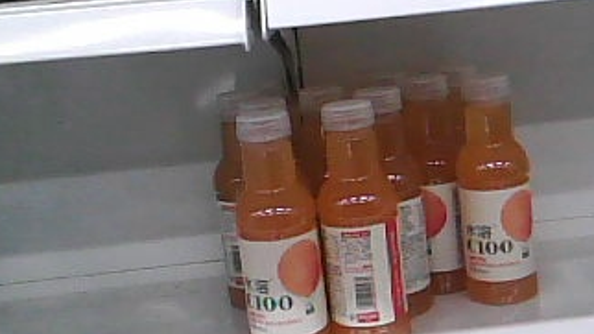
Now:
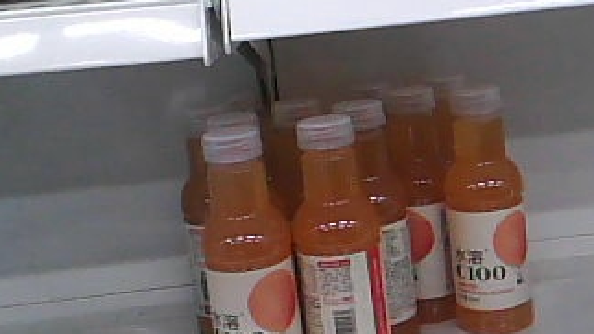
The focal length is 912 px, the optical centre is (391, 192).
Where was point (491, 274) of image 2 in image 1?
[499, 247]
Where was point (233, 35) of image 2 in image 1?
[270, 24]
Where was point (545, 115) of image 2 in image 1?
[551, 103]
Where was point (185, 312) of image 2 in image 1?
[217, 284]
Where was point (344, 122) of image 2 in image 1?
[364, 106]
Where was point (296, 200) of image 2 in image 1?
[320, 178]
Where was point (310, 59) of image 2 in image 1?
[333, 51]
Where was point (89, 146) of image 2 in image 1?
[129, 130]
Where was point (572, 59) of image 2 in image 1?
[577, 51]
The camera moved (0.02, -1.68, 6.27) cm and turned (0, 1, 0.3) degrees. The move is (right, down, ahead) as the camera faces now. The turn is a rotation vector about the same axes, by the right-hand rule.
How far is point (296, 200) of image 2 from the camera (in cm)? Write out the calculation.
Same point in image 1: (320, 178)
Lens distortion: small
Without the rotation = (320, 178) rotated by (0, -1, -0.3) degrees = (304, 178)
Disparity in y = 178 - 200 = -22 px
Pixels from centre = 178 - 192 = -14 px
Depth = (focal length * move down - pixels from centre * move ahead) / disparity = (912 * (-1.68) - (-14) * 6.27) / (-22) = (-1532.16 - (-87.78)) / (-22) = -1444.38 / (-22) = 65.7 cm
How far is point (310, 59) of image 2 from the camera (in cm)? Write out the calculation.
Same point in image 1: (333, 51)
Lens distortion: small
Without the rotation = (333, 51) rotated by (0, -1, -0.3) degrees = (316, 51)
Disparity in y = 51 - 59 = -8 px, too small to triangulate
Depth by eye ≈ 83.2 cm
